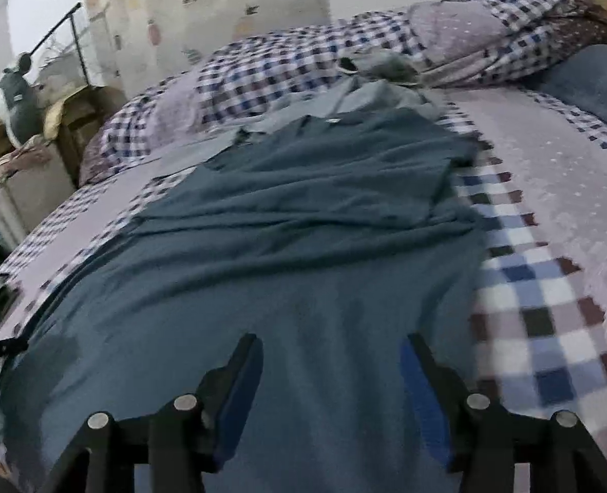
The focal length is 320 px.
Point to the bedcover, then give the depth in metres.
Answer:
(570,220), 0.235 metres

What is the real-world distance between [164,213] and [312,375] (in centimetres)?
35.8

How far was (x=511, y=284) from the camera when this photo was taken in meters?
0.189

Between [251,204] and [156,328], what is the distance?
0.178 m

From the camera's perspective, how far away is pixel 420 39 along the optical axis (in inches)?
25.17

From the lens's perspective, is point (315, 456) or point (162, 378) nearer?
point (315, 456)

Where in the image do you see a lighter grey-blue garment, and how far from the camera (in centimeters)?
(338, 103), 55.8 centimeters

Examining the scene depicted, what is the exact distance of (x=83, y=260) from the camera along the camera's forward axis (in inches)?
17.32

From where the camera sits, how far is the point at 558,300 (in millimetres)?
162

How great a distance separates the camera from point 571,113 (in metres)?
0.461

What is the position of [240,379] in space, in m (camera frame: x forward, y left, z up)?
(0.087, 0.019, -0.039)

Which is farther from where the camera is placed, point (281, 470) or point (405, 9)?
point (405, 9)

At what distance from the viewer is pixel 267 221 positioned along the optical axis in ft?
1.096

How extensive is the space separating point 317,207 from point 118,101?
162.7 cm

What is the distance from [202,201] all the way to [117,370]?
26.2cm

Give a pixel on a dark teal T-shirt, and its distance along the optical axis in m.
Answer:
(297, 237), 0.306 m

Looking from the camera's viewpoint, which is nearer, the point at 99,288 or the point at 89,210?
the point at 99,288

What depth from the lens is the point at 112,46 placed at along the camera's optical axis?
1.165 m

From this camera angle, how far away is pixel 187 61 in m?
1.180

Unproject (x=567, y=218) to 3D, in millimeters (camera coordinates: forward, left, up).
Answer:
(238, -266, 32)
